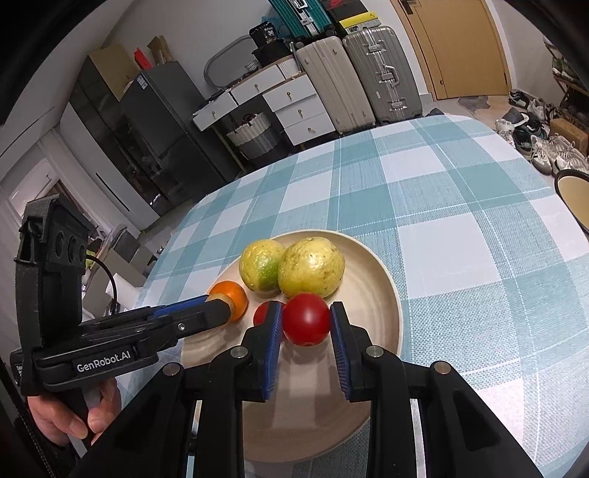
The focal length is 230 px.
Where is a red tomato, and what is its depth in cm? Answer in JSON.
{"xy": [306, 324], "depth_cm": 11.4}
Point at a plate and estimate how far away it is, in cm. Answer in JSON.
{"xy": [383, 279], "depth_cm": 14.5}
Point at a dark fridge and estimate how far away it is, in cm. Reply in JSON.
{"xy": [158, 124], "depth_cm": 142.2}
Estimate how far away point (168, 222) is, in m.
2.321
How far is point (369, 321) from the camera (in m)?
0.148
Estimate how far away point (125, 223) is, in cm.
257.6
